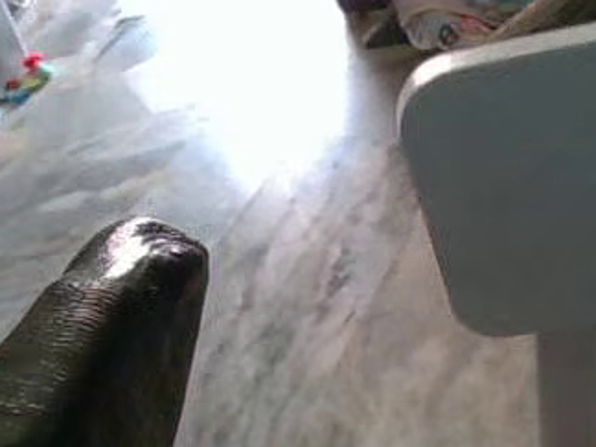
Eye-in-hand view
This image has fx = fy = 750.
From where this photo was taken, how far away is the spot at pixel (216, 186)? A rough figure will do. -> 53 inches.
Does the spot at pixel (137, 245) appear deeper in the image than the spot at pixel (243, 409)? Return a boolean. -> False
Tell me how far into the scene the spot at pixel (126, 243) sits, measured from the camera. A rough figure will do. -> 4 inches.
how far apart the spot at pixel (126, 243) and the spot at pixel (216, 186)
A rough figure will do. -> 50 inches.
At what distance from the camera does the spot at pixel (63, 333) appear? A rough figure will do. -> 3 inches.
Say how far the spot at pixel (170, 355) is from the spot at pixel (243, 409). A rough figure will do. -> 37 inches.
